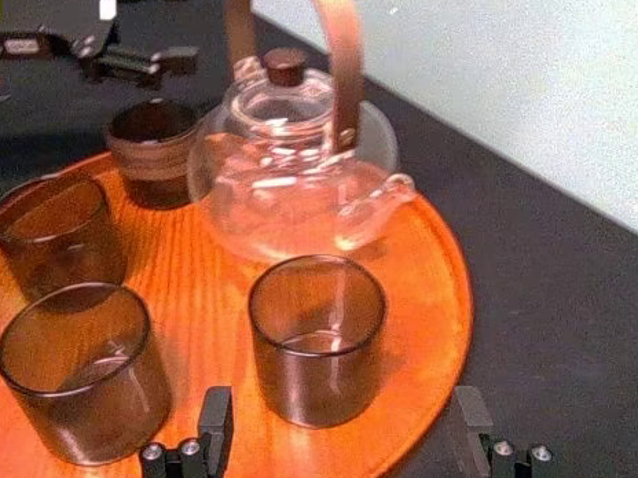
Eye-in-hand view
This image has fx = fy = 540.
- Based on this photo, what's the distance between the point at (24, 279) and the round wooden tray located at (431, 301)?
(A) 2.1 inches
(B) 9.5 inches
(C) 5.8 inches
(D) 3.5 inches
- B
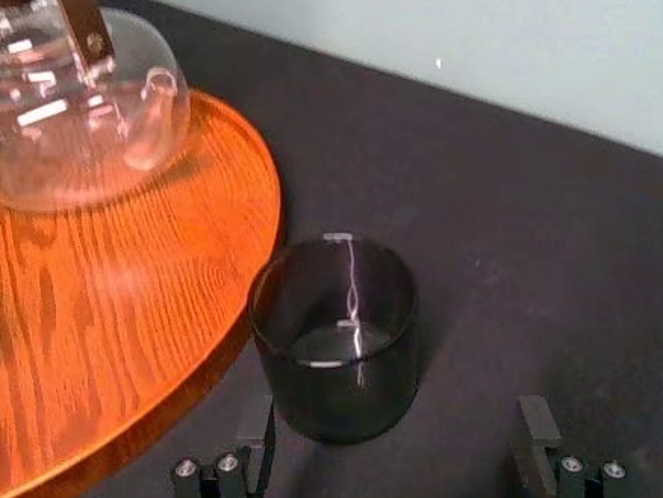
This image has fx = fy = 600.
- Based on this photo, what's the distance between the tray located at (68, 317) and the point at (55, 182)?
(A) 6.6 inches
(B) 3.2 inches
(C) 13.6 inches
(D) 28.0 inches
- B
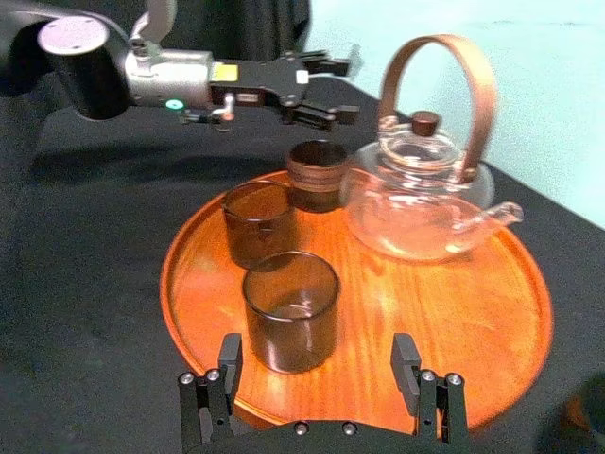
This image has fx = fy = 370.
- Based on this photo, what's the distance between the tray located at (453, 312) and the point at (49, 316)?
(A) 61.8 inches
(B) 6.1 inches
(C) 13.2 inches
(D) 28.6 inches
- C
